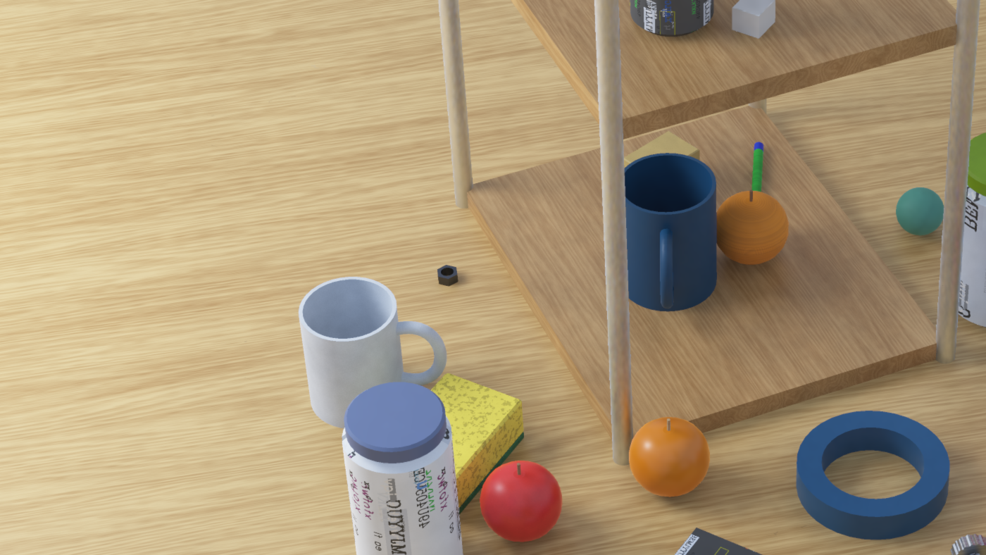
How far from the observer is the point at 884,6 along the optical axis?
1962 millimetres

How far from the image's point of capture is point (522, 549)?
2.016 metres

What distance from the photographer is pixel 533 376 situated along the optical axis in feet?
7.084

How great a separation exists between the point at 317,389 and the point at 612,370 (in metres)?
0.244

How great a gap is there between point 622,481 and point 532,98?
1.619 ft

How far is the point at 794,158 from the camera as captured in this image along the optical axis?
2324mm

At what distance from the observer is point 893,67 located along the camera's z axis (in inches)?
96.21

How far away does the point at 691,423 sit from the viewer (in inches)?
80.27

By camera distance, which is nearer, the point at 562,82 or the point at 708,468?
the point at 708,468

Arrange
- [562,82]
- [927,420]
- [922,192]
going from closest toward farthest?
1. [927,420]
2. [922,192]
3. [562,82]

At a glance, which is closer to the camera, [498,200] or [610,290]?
[610,290]

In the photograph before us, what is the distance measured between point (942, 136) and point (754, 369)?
360 mm

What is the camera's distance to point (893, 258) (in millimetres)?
2244

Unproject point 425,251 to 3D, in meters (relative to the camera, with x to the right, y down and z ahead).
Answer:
(-0.057, -0.022, 2.285)

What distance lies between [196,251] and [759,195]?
47.8 cm

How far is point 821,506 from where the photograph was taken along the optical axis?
2006 millimetres

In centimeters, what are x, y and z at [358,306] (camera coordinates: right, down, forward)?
(-10.5, 2.3, 213.8)
